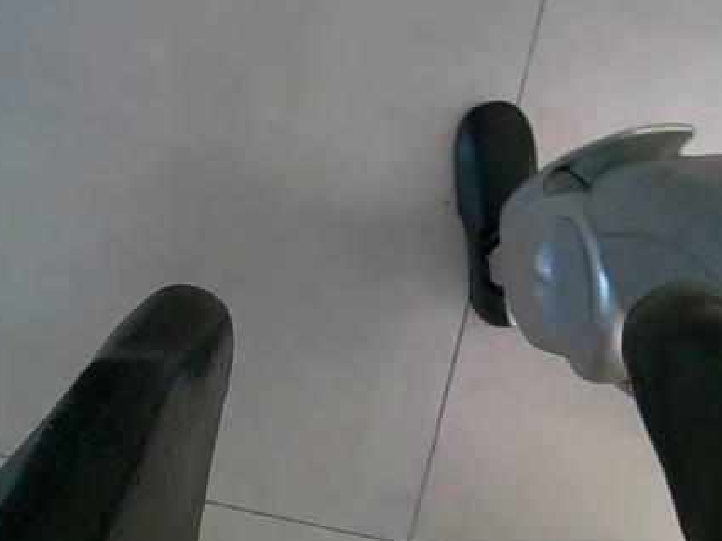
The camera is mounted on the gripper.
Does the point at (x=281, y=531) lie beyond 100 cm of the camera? no
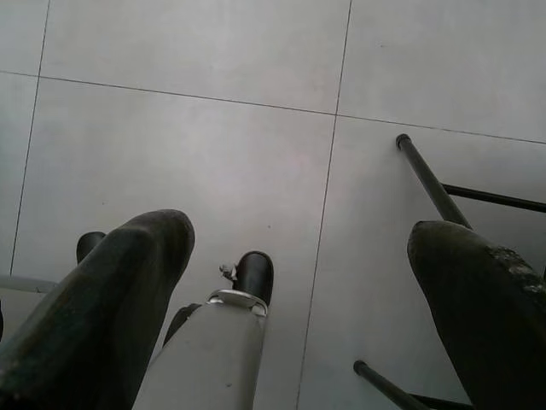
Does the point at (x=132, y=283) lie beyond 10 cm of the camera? no
